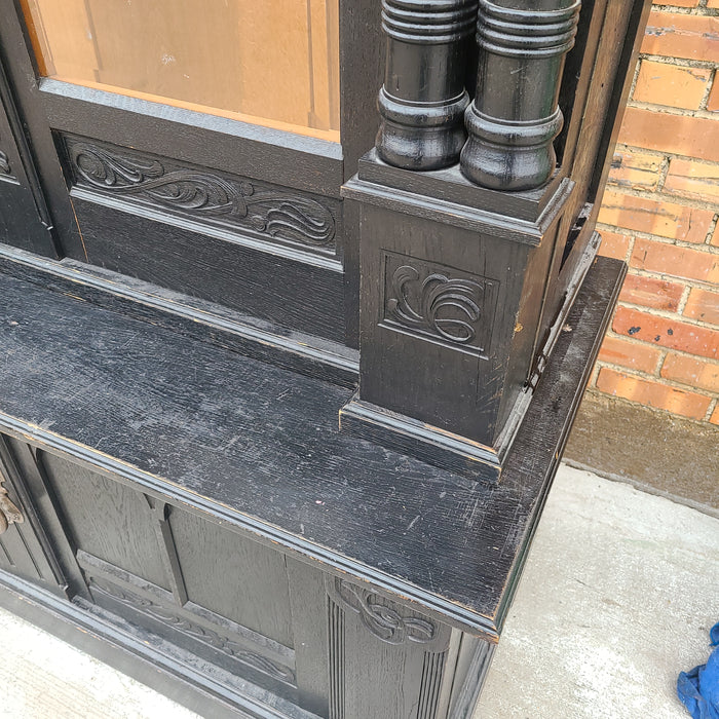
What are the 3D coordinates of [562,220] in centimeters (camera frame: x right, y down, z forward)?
(28, -19, 97)

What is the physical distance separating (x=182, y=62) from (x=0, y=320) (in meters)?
0.61

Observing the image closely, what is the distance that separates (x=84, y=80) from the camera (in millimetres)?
1119

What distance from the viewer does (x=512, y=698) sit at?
5.17 feet

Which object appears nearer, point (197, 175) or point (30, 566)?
point (197, 175)

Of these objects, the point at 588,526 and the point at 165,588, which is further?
the point at 588,526

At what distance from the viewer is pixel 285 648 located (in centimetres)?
134

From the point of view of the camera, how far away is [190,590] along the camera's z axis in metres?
1.39

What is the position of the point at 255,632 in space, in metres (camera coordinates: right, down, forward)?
(-0.20, 0.54, 1.36)

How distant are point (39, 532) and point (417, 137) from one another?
47.0 inches

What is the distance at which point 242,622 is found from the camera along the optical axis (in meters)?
1.37

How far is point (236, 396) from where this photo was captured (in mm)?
1164

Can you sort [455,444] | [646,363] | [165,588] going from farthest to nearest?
1. [646,363]
2. [165,588]
3. [455,444]

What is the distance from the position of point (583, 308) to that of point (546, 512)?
2.58 ft

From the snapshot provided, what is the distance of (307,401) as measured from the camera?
116 centimetres

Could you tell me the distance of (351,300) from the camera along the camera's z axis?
3.58 feet

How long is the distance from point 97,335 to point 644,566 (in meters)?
1.48

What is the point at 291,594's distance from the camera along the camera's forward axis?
3.87ft

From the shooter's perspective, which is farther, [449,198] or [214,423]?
[214,423]

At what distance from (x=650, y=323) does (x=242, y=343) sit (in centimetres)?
107

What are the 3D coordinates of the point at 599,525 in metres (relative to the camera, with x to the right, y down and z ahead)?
(0.67, 0.46, 1.93)

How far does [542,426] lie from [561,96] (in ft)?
1.66

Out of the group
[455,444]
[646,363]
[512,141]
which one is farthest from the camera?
[646,363]
